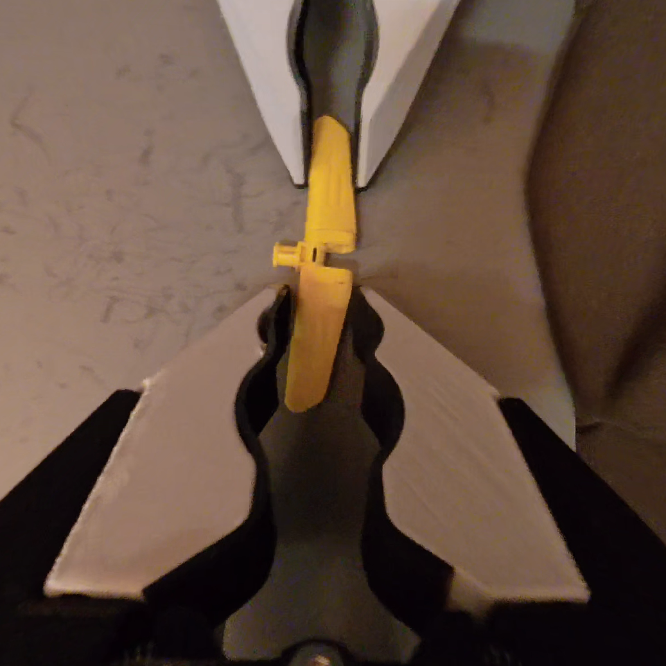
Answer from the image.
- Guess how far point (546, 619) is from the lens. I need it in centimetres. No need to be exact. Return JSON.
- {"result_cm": 6}
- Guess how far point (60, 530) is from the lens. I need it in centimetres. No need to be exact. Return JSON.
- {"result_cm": 7}
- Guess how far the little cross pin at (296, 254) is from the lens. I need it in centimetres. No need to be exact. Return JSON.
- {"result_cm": 15}
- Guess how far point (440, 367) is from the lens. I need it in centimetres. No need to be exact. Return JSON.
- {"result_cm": 10}
